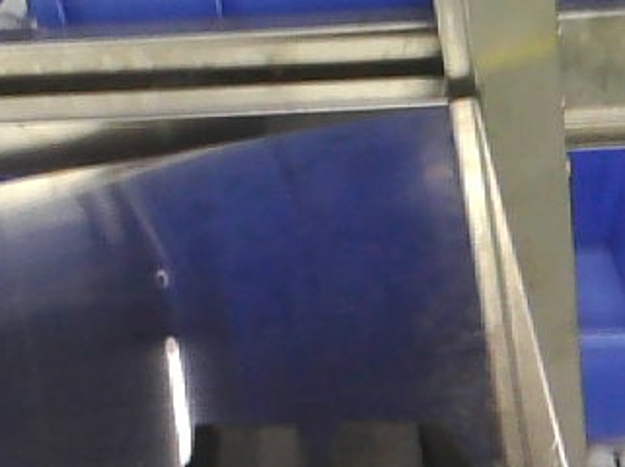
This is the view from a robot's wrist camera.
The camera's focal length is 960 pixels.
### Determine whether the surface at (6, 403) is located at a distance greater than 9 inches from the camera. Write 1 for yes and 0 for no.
1

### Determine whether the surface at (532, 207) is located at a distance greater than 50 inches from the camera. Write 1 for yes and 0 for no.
0

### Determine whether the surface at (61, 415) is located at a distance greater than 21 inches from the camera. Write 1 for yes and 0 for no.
0

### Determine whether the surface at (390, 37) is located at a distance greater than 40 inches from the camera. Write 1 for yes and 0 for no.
0

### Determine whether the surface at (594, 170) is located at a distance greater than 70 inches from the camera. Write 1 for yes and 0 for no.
0

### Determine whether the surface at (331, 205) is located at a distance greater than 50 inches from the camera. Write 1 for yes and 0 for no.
0

